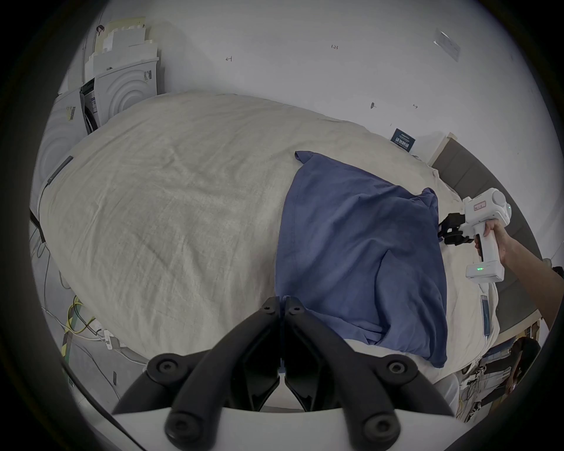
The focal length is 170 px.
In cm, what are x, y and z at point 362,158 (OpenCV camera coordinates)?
(26.4, -22.4, 48.6)

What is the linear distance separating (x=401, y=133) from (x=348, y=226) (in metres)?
1.092

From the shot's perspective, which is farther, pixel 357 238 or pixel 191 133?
pixel 191 133

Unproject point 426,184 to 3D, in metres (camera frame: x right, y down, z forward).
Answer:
(0.626, -0.180, 0.534)

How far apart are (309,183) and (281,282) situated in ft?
0.654

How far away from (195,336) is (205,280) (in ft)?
0.228

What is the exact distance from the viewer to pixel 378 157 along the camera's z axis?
0.541 meters

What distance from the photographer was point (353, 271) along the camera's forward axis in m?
0.221

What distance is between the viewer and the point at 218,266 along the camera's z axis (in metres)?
0.197

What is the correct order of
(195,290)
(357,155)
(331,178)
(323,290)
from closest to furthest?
1. (195,290)
2. (323,290)
3. (331,178)
4. (357,155)

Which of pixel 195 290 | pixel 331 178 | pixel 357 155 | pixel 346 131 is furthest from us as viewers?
pixel 346 131

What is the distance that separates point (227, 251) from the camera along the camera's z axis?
21.2 cm

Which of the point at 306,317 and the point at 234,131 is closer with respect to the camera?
the point at 306,317

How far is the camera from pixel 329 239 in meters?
0.243

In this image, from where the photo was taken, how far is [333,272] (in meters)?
0.215

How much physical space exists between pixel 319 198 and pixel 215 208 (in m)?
0.179

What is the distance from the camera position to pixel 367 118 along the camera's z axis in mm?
838

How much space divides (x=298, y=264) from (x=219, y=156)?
28.3 centimetres

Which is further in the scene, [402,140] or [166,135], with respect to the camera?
[402,140]

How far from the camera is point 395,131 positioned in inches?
32.89

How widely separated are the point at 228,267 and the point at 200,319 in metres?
0.073

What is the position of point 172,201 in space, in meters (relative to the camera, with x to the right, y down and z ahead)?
(-0.182, -0.041, 0.237)

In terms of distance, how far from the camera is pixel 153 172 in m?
0.267
